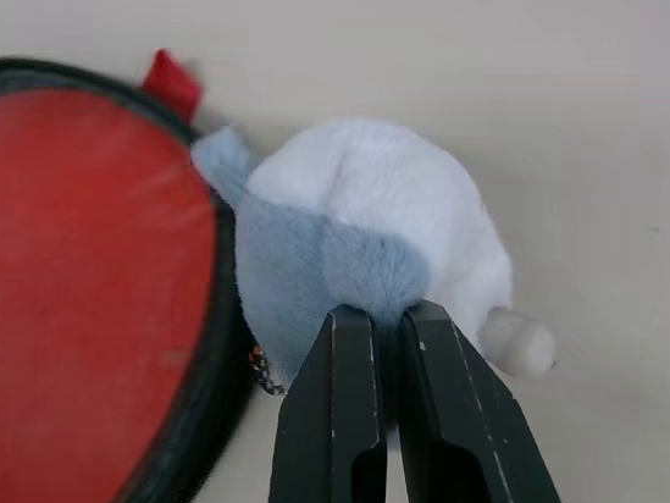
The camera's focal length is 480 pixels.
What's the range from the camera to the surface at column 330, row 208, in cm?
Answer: 10 centimeters from the camera.
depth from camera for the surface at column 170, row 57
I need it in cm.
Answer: 19 centimeters, roughly.
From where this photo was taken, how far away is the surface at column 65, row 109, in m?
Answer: Estimated at 0.18 meters.
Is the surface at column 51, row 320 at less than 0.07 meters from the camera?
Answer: no
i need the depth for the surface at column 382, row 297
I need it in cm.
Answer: Depth: 9 centimeters.
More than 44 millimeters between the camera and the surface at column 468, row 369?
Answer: yes
